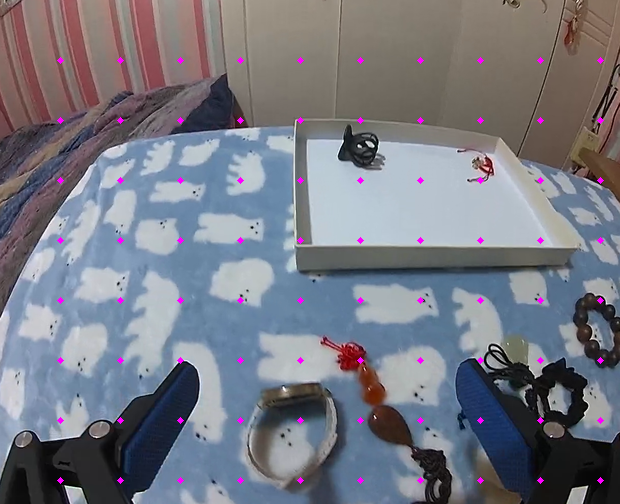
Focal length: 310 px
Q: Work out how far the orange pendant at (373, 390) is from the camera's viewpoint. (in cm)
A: 21.3 centimetres.
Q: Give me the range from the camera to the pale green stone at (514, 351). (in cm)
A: 22.5 centimetres.
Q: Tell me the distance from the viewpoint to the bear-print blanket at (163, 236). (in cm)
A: 31.6 centimetres.
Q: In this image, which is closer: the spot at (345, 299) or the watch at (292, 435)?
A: The watch at (292, 435).
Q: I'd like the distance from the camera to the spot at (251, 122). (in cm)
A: 114.6 centimetres.
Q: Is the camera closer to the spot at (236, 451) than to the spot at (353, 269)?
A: Yes.
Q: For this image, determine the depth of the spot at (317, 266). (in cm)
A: 28.3 centimetres.
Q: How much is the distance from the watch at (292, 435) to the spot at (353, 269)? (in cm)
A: 15.7 centimetres.
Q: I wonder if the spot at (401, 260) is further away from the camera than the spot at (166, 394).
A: Yes.
